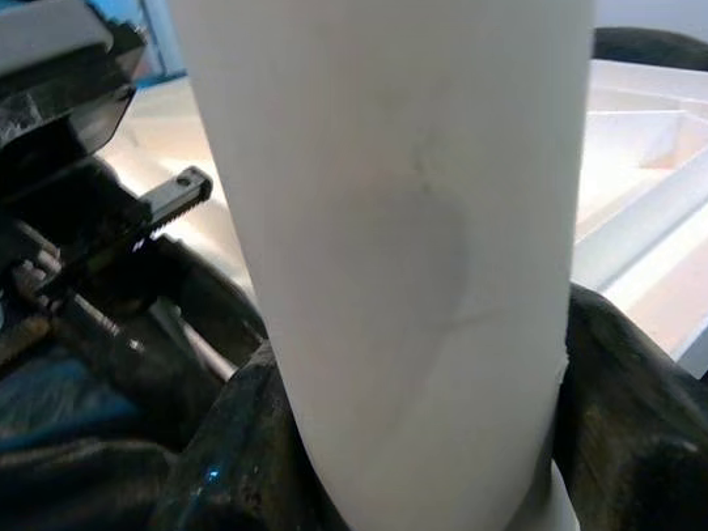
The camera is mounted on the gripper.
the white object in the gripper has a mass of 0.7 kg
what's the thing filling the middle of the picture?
it's a smooth white rounded object, a bit like a tube or cup, with some faint smudges on it.
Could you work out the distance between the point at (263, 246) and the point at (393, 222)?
Approximately 1.4 centimeters.
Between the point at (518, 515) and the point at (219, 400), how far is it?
Close to 4.1 centimeters.
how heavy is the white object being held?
0.7 kg
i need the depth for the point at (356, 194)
5.3 centimeters.
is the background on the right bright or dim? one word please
bright
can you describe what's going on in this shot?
a big white rounded object sits close to the camera between dark, shiny gripper parts. on the left there's some black machinery with a toothed metal strip, and the background is bright with pale surfaces and ledges.
